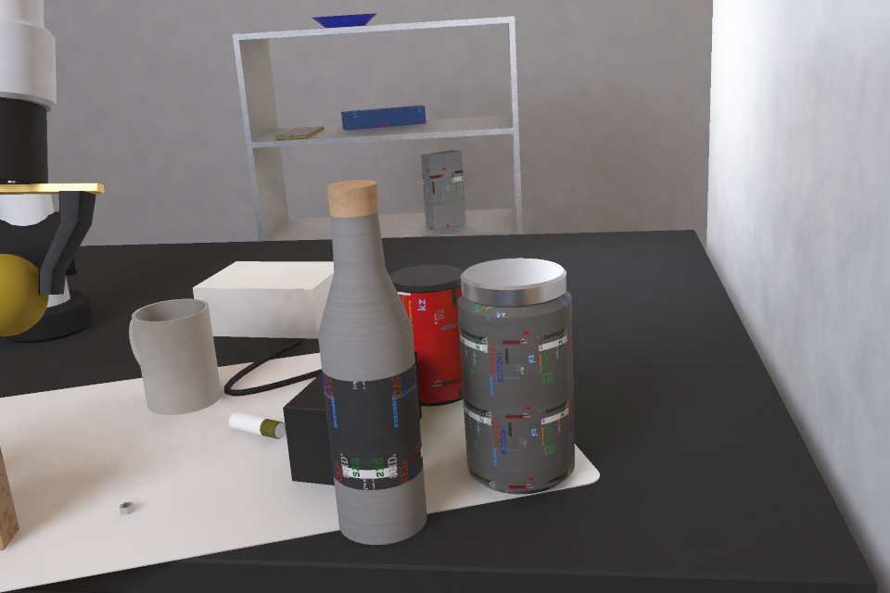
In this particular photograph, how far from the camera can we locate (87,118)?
351.7 cm

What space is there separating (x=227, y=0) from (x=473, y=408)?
3.091 m

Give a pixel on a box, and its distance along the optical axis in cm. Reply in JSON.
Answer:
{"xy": [267, 298], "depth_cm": 96.9}

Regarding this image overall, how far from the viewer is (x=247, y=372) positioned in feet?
2.897

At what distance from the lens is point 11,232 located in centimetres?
99.5

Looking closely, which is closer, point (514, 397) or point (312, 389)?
point (514, 397)

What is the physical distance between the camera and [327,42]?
11.086 feet

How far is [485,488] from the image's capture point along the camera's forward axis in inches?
25.25

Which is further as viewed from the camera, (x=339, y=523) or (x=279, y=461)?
(x=279, y=461)

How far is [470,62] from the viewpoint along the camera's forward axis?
337.2 cm

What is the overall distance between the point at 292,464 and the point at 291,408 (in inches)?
1.83

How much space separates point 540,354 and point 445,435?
16.3 cm

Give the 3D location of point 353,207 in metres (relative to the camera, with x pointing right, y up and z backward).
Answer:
(-0.054, 0.053, -0.530)

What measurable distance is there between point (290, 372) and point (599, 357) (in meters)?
0.302

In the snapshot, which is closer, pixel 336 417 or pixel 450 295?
pixel 336 417

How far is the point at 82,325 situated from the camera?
1.044 m

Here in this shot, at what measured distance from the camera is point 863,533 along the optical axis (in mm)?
603

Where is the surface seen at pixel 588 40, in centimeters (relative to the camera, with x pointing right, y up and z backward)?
(53.2, 95.2, -332.5)
